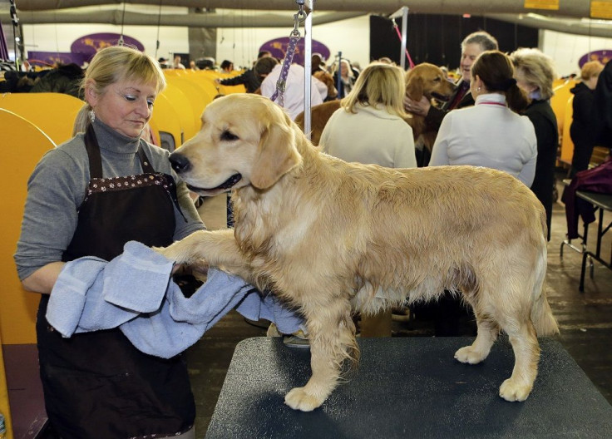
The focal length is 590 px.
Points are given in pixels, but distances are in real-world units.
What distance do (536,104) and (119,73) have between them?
2689mm

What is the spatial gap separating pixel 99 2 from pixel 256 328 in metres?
15.5

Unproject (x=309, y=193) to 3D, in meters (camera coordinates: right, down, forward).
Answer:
(0.01, -0.07, 1.63)

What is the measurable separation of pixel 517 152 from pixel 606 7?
156 inches

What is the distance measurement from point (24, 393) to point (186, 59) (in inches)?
866

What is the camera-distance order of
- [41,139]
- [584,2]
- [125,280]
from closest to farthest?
[125,280], [41,139], [584,2]

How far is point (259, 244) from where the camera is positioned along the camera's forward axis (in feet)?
5.46

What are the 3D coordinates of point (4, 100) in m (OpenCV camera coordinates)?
(-1.86, -0.74, 3.64)

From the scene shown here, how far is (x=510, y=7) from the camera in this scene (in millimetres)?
15641

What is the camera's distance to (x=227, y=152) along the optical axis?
62.3 inches

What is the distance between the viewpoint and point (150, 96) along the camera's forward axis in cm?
191

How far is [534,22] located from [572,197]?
1839 centimetres

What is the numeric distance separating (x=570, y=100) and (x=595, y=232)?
3482mm

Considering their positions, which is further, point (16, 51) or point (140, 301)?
point (16, 51)

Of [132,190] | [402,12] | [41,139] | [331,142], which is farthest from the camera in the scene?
[402,12]

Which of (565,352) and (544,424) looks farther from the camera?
(565,352)

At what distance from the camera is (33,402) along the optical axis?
8.50ft

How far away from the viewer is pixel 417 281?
1.74 meters

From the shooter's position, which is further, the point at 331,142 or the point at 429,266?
the point at 331,142

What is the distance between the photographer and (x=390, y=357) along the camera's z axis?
2035 mm

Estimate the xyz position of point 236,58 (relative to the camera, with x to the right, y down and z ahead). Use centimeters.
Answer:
(-287, -665, 2433)

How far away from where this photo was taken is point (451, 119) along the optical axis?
3064 mm

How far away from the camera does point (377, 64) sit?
3.45 m
